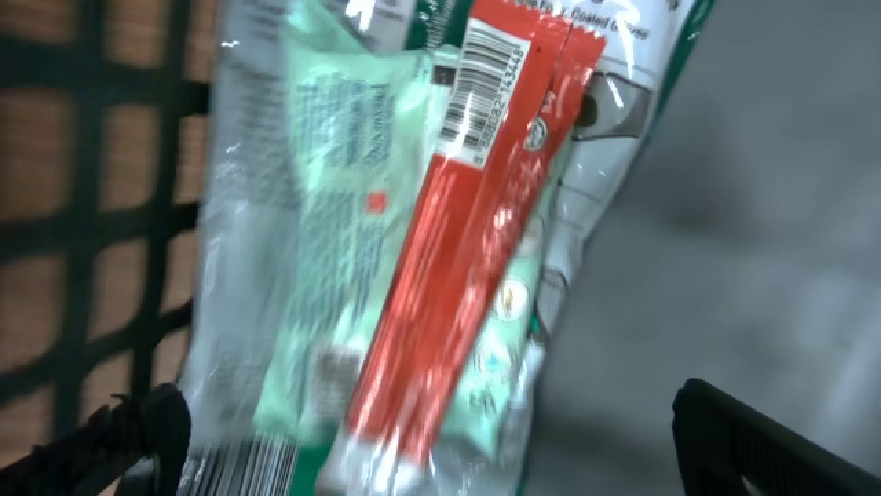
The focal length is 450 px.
Input: offset fingertips→the red tube-like pack at (530, 55), gripper frame, all three axes
[a] left 2 cm / up 7 cm / forward 5 cm [b] right 2 cm / down 7 cm / forward 5 cm [c] right 2 cm / up 7 cm / forward 5 cm [d] left 2 cm / down 7 cm / forward 5 cm
Output: [c]
